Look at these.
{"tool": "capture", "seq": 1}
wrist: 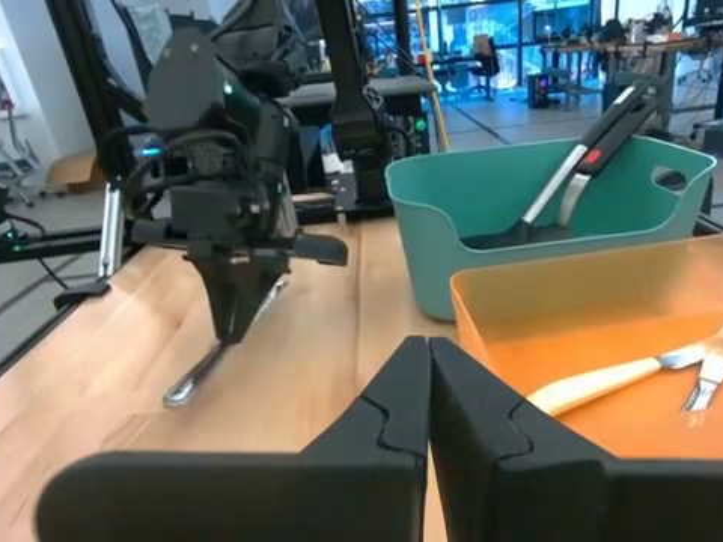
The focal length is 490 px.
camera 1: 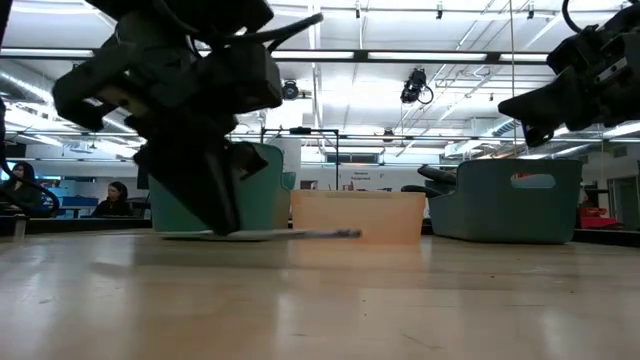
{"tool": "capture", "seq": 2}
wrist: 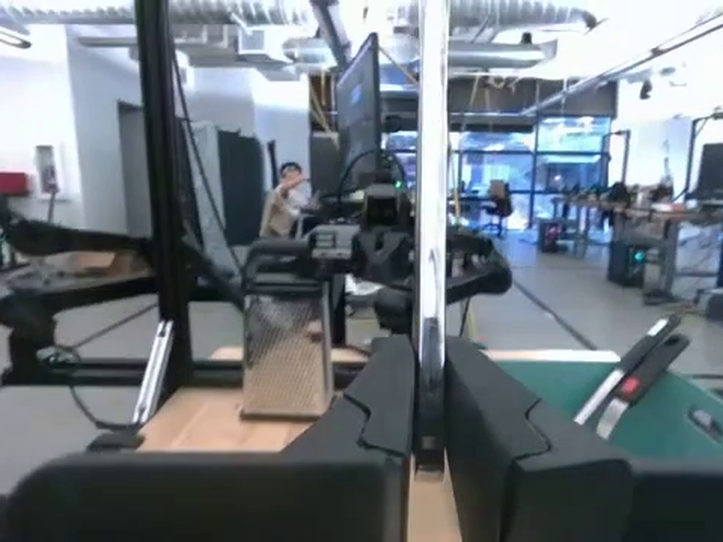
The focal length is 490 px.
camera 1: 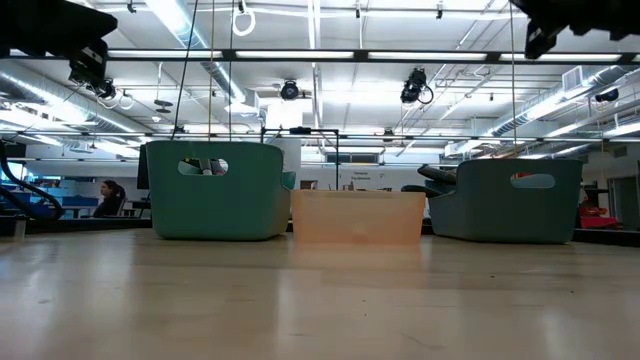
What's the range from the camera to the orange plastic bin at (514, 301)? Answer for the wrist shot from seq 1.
about 389 millimetres
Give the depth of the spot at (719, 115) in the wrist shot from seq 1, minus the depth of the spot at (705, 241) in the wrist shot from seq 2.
-618 millimetres
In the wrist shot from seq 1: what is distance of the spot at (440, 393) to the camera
about 84 millimetres
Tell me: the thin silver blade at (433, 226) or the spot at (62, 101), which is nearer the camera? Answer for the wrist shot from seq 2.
the thin silver blade at (433, 226)
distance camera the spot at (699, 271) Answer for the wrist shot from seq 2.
about 4343 millimetres
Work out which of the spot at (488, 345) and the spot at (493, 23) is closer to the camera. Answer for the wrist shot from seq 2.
the spot at (488, 345)
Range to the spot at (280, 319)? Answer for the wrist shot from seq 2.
about 660 millimetres
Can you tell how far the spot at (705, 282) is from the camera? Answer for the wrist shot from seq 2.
about 4336 millimetres
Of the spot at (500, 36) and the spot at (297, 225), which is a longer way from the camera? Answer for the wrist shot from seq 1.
the spot at (500, 36)
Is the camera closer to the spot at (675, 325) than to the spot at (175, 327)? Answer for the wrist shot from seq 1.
yes
